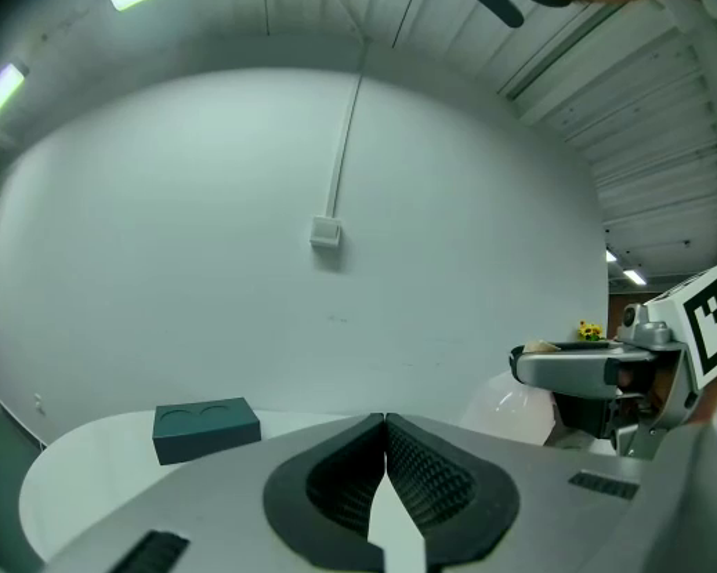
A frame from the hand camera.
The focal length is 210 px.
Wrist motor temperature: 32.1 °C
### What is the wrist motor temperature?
32.1 °C

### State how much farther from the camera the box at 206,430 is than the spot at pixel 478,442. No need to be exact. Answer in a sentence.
Subtracting the depth of the spot at pixel 478,442 from that of the box at 206,430 gives 11in.

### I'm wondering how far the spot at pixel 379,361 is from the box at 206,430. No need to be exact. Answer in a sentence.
The 3D distance between the box at 206,430 and the spot at pixel 379,361 comes to 20in.

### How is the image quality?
The image is somewhat soft, with strong wide-angle distortion and a greenish tint.

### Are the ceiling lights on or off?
on

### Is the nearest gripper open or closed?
closed, with the fingertips together

